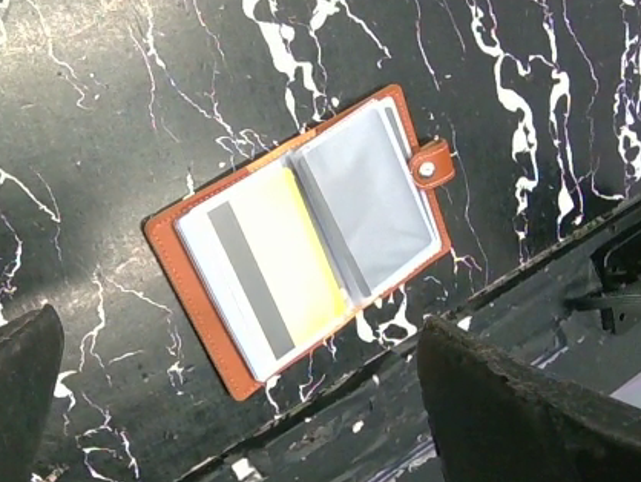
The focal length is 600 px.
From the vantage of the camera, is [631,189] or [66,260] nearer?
[66,260]

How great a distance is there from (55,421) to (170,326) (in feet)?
0.220

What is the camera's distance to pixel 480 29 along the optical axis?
36.7 cm

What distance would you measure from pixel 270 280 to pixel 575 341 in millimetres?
262

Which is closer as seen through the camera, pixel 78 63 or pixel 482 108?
pixel 78 63

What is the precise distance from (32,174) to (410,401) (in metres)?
0.255

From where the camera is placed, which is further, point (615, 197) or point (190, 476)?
point (615, 197)

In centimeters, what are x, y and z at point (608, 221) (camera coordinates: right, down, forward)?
(20.4, -1.4, 45.7)

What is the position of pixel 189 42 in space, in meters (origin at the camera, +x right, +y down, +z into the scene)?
(-0.060, -0.091, 0.270)

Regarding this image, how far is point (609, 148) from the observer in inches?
17.58

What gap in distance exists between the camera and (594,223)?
1.471ft

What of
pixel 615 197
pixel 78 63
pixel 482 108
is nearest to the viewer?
pixel 78 63

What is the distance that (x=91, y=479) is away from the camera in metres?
0.269

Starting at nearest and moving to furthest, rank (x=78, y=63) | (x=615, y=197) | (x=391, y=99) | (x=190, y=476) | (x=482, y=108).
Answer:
1. (x=78, y=63)
2. (x=190, y=476)
3. (x=391, y=99)
4. (x=482, y=108)
5. (x=615, y=197)

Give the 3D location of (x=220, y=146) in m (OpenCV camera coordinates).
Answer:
(-0.048, -0.045, 0.285)

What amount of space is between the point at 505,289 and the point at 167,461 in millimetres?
243

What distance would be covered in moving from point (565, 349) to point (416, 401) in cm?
13.2

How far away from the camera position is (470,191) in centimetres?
37.8

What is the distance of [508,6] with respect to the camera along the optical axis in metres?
0.377

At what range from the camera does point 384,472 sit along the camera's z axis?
0.372 m

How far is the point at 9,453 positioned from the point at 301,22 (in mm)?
247

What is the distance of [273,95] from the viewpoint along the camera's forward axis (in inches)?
11.69

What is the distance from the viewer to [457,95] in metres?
0.363
